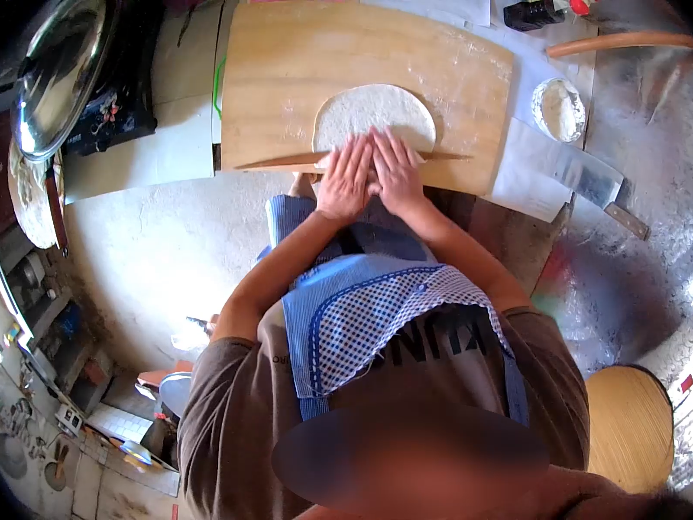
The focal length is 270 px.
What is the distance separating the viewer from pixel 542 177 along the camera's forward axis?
20.75 inches

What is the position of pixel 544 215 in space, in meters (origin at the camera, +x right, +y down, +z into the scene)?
(0.539, -0.130, 0.578)

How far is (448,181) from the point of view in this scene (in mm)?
499

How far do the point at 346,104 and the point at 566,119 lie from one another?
0.51 m

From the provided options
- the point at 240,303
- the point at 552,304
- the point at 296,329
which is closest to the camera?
the point at 296,329

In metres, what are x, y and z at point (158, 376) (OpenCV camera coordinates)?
(-1.318, 0.782, 1.383)

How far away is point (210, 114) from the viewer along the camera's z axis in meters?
0.45

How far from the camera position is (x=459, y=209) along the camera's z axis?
1.24 meters

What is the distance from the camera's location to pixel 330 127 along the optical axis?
1.450ft

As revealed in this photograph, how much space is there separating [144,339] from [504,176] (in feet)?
8.84

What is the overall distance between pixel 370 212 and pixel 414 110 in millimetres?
271

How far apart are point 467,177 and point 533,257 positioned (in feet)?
1.39

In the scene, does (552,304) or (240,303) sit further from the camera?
(552,304)

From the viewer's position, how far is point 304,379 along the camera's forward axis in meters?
0.19

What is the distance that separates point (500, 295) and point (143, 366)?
10.242 ft

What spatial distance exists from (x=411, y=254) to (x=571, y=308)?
1.605 ft

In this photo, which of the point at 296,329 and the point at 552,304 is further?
the point at 552,304

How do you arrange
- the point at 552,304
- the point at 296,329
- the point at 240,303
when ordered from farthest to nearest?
the point at 552,304 > the point at 240,303 > the point at 296,329

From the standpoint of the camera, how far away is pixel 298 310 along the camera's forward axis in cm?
24.9

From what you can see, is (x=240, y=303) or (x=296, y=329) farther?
(x=240, y=303)

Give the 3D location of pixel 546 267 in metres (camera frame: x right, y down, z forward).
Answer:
(0.603, 0.016, 0.642)

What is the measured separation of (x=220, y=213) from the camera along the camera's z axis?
1.31 m

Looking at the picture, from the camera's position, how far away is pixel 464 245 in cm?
38.2
